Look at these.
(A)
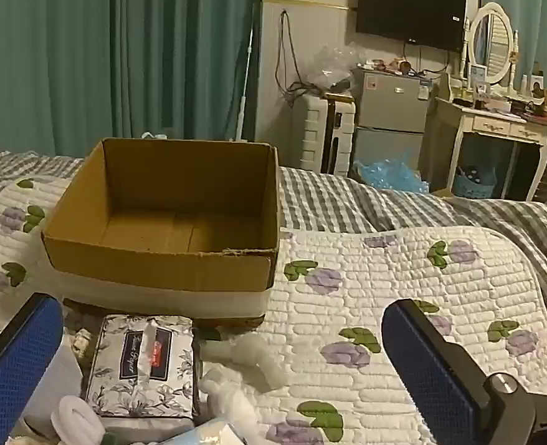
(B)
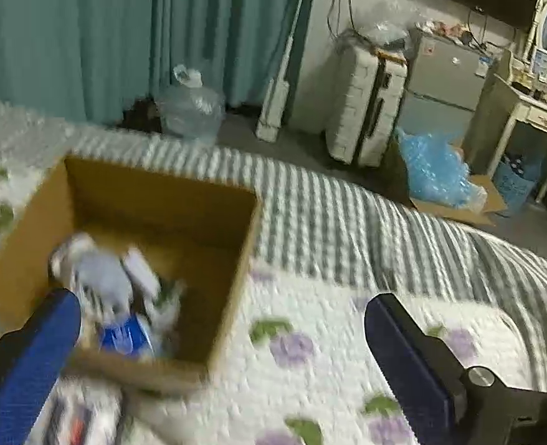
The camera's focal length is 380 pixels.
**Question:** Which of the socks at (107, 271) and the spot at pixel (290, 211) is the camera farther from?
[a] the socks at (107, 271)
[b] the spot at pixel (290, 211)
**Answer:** b

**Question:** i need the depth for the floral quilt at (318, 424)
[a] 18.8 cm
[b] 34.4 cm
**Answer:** b

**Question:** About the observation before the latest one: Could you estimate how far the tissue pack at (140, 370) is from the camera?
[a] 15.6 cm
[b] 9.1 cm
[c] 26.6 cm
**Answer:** c

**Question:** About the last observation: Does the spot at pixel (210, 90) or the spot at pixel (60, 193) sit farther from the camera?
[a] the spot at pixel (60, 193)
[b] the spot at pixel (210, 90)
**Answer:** b

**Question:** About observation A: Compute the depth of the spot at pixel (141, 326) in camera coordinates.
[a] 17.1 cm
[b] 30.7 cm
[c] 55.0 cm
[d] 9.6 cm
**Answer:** b

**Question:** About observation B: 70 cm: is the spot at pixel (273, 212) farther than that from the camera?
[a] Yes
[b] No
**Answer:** b

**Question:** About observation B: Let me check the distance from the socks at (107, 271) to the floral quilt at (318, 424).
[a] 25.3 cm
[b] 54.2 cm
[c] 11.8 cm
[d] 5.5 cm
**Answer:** a

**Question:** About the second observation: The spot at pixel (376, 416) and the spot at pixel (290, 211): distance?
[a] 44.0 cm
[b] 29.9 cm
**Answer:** b

